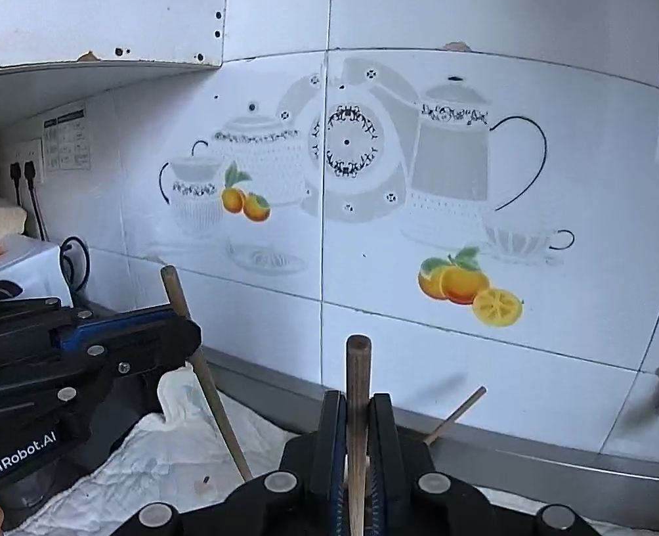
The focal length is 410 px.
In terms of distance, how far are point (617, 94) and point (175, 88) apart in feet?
1.48

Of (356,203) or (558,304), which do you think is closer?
(558,304)

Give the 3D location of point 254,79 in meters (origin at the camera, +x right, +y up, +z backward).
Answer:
(-0.078, 0.192, -0.375)

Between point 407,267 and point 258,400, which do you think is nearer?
point 407,267

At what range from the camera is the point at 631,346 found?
11.34 inches

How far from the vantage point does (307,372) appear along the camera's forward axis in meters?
0.47

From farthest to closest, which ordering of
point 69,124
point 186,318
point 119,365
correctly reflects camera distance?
1. point 69,124
2. point 186,318
3. point 119,365

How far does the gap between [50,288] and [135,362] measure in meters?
0.51

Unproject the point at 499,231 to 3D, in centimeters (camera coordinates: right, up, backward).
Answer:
(14.4, 3.3, -32.0)

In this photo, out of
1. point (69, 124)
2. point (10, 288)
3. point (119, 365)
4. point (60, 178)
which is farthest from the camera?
point (60, 178)

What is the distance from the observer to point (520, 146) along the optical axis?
0.29 meters

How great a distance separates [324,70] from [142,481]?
51.4 cm

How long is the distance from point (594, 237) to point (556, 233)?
34 mm

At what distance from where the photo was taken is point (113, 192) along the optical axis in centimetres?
53.0

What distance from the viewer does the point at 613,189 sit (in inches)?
10.35

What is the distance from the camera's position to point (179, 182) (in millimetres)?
461

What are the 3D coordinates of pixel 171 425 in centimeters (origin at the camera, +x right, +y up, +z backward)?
(-22.8, -22.0, -51.2)

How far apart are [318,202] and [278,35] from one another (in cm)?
17.6

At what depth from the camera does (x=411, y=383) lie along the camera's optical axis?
0.41m

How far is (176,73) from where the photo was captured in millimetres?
410

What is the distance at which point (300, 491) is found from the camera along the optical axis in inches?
2.90

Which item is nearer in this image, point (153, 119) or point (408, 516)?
point (408, 516)

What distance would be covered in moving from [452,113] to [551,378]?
10.27 inches
